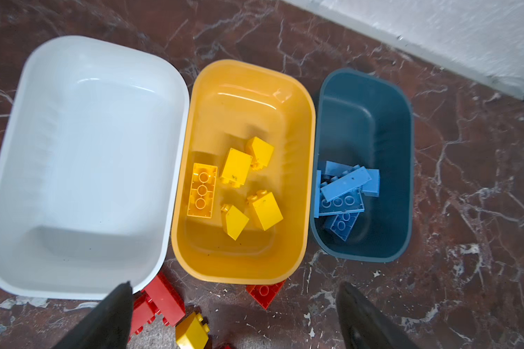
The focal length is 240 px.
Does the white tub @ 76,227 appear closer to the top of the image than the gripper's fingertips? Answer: Yes.
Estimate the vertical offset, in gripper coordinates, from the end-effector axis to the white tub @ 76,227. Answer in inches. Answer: 4.1 in down.
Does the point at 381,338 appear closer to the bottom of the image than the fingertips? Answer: Yes.
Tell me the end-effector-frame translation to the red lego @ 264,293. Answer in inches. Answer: 1.7 in right; 7.9 in down; 5.9 in forward.
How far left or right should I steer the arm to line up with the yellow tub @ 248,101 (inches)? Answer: 1.0 in right.
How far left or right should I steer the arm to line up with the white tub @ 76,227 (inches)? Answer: 7.4 in left.
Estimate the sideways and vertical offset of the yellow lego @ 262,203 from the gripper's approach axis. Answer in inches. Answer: 1.6 in right; 3.8 in down.
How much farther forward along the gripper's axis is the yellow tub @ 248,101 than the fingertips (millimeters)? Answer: 295 mm.
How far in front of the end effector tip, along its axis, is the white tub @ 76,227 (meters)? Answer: 0.162 m.
